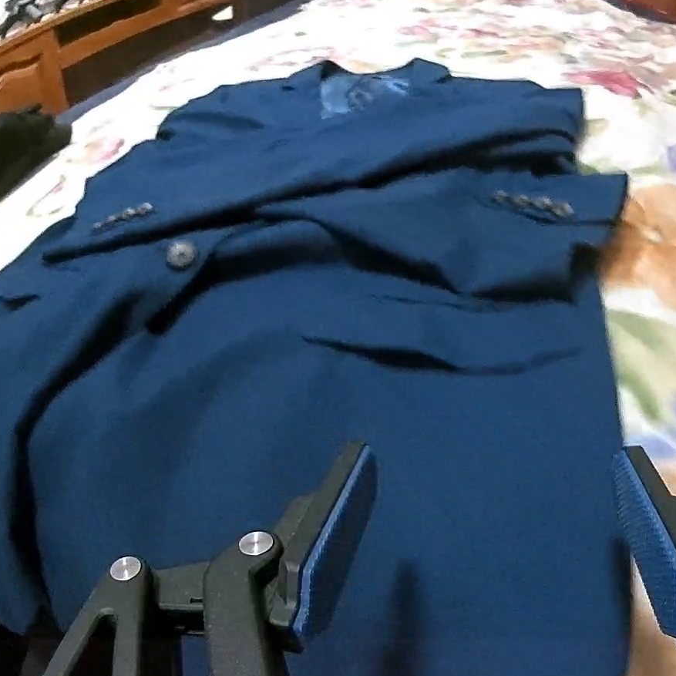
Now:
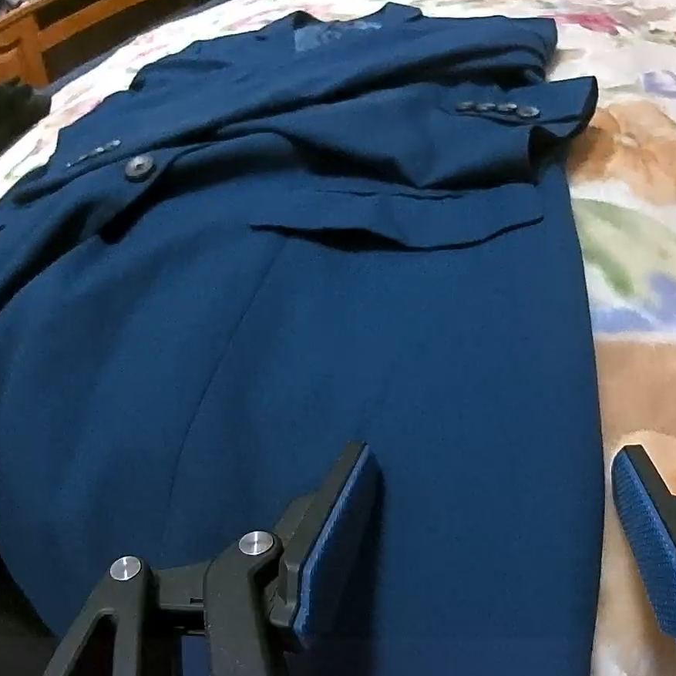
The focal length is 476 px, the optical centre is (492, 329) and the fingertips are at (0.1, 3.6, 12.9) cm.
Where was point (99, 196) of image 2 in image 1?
[143, 286]
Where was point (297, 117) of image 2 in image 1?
[336, 205]
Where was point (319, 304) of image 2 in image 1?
[379, 431]
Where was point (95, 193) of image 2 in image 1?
[139, 282]
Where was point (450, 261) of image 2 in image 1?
[497, 387]
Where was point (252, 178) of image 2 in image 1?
[295, 271]
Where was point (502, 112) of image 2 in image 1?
[538, 209]
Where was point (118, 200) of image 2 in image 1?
[163, 290]
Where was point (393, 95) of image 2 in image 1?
[430, 185]
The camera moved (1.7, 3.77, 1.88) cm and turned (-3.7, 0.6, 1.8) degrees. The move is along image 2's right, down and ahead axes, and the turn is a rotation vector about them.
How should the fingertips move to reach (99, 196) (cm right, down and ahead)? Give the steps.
In image 1: (143, 286)
Lens distortion: too large to triangulate
Estimated depth ≈ 17.1 cm
Right of the camera ≈ -19.9 cm
Down from the camera ≈ -6.7 cm
Offset = (right, down, depth) - fingertips = (-19.9, -6.7, 17.1) - (0.1, 3.6, 12.9) = (-20.0, -10.3, 4.2) cm
Between the fingers? no
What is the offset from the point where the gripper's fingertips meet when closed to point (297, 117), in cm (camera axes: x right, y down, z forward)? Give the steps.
In image 1: (336, 205)
Lens distortion: too large to triangulate
Estimated depth ≈ 24.7 cm
Right of the camera ≈ -11.7 cm
Down from the camera ≈ -12.7 cm
Offset = (right, down, depth) - fingertips = (-11.7, -12.7, 24.7) - (0.1, 3.6, 12.9) = (-11.8, -16.3, 11.8) cm
Between the fingers? no
